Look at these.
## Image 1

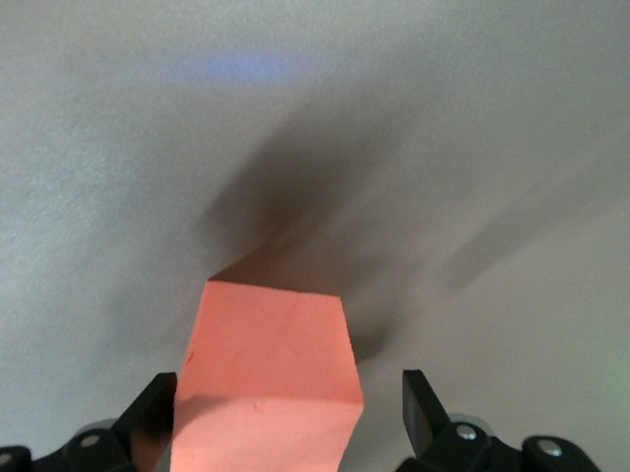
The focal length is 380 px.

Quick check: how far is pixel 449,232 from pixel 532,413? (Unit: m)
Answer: 0.155
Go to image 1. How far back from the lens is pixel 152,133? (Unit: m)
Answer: 0.136
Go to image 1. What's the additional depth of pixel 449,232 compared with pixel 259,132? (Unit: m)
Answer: 0.028
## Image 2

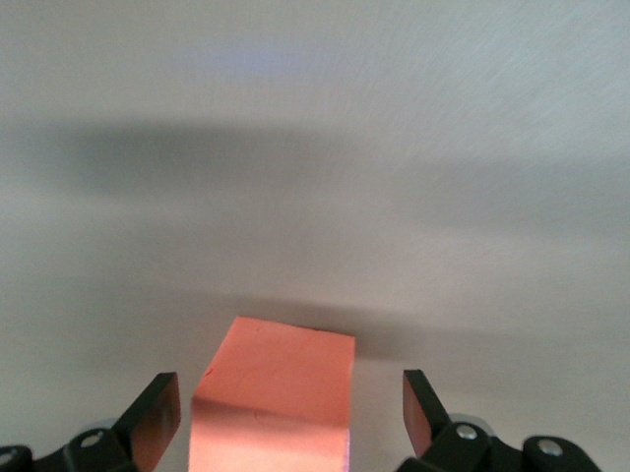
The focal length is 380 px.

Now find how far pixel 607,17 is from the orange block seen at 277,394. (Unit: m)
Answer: 0.186
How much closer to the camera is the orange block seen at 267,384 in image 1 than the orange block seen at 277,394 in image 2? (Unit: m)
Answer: 0.022
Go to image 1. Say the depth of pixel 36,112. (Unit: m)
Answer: 0.129
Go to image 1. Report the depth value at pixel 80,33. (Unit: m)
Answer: 0.118
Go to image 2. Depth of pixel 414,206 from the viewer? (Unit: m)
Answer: 0.169
